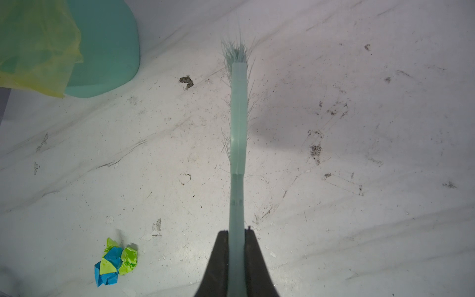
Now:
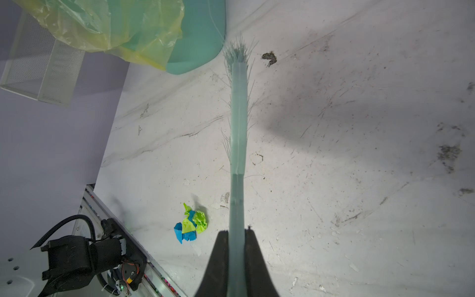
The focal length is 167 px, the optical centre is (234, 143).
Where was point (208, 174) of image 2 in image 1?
[135, 204]
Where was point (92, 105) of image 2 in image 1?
out of view
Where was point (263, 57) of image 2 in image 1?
[180, 81]
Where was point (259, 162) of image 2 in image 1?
[188, 182]
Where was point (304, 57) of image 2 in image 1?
[216, 82]
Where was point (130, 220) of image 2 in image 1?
[31, 289]
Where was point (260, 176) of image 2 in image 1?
[189, 195]
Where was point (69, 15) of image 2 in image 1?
out of view
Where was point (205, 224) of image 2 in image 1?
[135, 262]
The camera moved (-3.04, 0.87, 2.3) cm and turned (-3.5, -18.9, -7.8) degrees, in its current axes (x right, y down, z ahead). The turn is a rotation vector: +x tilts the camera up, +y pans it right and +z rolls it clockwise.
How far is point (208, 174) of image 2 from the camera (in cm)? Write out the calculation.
Same point in image 1: (135, 204)
Lens distortion: small
Without the rotation = (135, 204) rotated by (3.5, 18.9, 7.8) degrees = (195, 177)
Parallax in x = 195 - 208 = -13 px
Pixels from centre = 195 - 234 = -39 px
Depth = (focal length * move right - pixels from centre * move ahead) / parallax = (167 * (-3.04) - (-39) * 2.3) / (-13) = (-507.68 - (-89.7)) / (-13) = -417.98 / (-13) = 32.2 cm
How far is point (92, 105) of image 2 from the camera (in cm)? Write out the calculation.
Same point in image 1: out of view, so can't triangulate
Depth by eye ~ 56.2 cm
